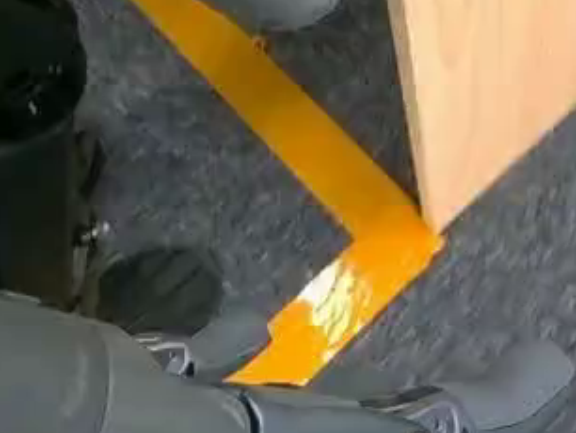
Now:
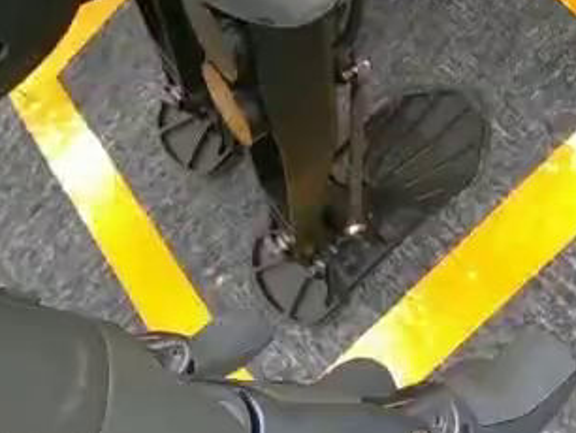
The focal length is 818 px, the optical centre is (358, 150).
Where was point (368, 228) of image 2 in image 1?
hidden
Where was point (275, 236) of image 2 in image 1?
out of view
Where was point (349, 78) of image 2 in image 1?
[87, 241]
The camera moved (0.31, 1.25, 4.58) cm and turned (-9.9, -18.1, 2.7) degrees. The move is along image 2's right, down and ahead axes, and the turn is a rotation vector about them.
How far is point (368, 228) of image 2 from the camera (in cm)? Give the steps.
Same point in image 1: hidden, so can't triangulate
Depth by eye ≈ 69.0 cm
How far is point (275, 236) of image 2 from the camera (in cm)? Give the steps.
Same point in image 1: out of view, so can't triangulate
Depth by eye ≈ 68.6 cm
